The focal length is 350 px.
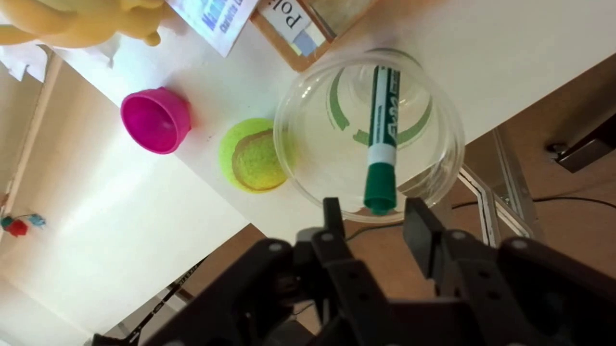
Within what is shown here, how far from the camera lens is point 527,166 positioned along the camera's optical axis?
50.38 inches

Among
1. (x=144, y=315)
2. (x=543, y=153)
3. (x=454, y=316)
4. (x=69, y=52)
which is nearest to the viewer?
(x=454, y=316)

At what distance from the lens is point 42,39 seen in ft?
0.680

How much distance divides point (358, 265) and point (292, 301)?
32 millimetres

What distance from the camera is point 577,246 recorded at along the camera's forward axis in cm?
139.1

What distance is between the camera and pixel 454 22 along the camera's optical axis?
0.725ft

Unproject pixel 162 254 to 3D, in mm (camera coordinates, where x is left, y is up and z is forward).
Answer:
(362, -194, 863)

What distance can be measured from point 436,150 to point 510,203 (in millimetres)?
640

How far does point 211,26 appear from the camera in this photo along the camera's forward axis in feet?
0.738

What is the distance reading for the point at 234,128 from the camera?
27.7 centimetres

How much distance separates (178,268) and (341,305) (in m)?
0.880

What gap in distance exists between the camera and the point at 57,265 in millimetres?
1062

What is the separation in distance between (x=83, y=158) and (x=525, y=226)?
92.4 centimetres

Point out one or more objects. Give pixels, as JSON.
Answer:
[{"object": "clear cup", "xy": [459, 139]}]

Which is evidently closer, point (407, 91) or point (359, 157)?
point (407, 91)

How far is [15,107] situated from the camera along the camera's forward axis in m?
0.699

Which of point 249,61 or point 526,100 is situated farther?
point 249,61

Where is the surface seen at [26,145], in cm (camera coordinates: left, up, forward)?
(62.7, 6.6, 78.1)
